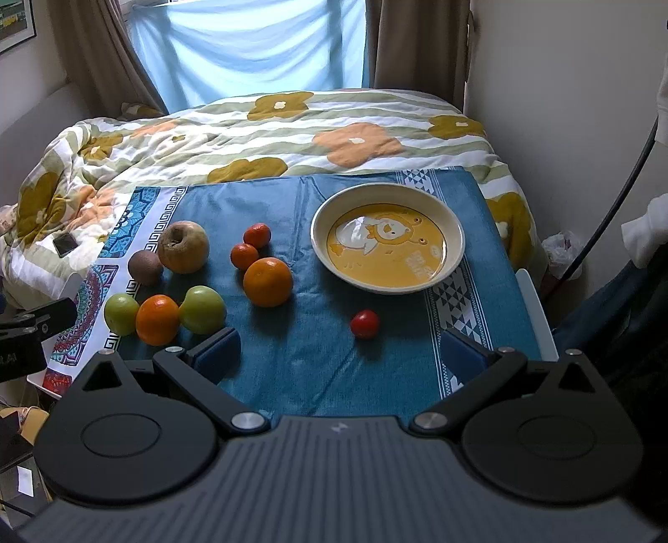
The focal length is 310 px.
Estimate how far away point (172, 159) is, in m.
1.002
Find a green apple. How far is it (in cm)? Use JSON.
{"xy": [203, 312], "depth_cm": 31.9}
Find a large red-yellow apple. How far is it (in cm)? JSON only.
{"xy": [184, 242], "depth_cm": 36.5}
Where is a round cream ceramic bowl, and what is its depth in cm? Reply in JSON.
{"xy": [372, 193], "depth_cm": 46.7}
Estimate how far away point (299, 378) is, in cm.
30.4
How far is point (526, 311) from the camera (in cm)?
32.7
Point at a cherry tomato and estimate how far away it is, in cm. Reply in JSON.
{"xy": [365, 325], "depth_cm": 32.1}
